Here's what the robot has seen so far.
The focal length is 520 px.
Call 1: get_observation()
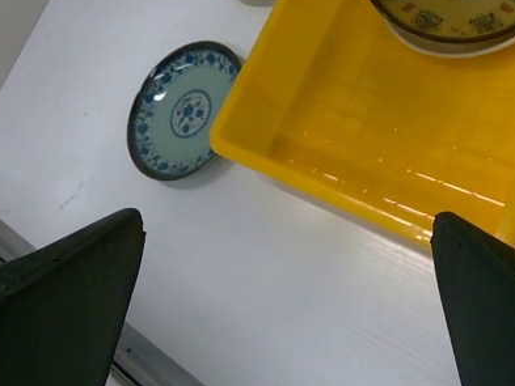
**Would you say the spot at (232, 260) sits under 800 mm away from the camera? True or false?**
true

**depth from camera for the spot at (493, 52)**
around 352 mm

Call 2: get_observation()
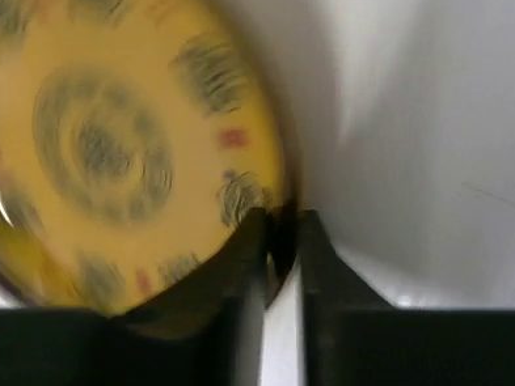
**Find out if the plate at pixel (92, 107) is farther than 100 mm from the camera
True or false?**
true

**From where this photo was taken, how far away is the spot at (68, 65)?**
around 166 mm

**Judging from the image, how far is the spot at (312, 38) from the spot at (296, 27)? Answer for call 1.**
around 22 mm

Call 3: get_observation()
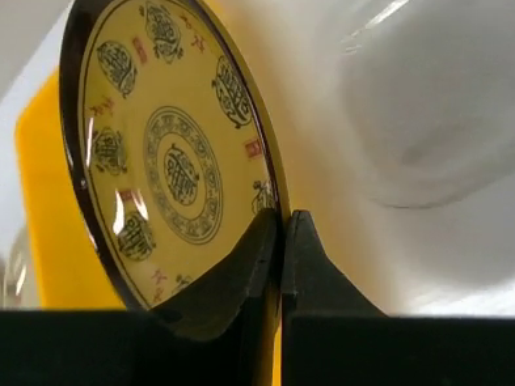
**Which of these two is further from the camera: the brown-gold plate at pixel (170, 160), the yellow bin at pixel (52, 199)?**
the yellow bin

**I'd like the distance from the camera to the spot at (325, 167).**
around 331 mm

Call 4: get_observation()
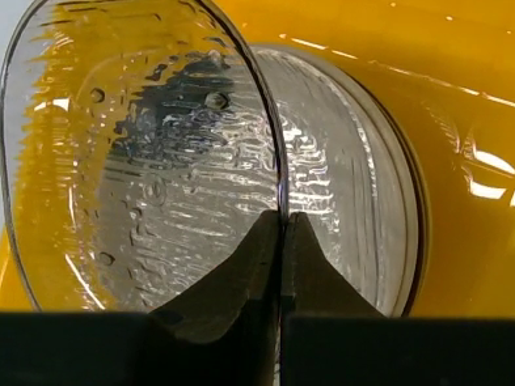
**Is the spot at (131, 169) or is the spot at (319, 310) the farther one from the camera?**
the spot at (131, 169)

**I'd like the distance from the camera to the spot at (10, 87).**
around 193 mm

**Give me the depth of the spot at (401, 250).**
around 183 mm

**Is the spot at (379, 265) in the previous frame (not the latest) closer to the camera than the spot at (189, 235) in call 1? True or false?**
true

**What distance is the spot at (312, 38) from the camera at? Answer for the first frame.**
around 449 mm

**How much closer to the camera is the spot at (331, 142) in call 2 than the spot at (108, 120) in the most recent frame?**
40 mm

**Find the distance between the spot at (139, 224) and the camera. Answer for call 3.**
around 199 mm

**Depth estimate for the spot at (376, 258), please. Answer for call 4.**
around 187 mm

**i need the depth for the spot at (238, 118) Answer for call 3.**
around 164 mm

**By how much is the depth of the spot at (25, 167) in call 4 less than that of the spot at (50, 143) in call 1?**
457 mm

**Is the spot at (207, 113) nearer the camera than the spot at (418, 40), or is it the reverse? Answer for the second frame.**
the spot at (418, 40)

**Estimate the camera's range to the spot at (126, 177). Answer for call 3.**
around 200 mm

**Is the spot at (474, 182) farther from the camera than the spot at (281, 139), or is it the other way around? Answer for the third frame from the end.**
the spot at (281, 139)

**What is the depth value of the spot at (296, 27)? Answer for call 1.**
around 433 mm

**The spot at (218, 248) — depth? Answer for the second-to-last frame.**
around 179 mm

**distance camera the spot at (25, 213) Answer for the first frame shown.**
around 643 mm

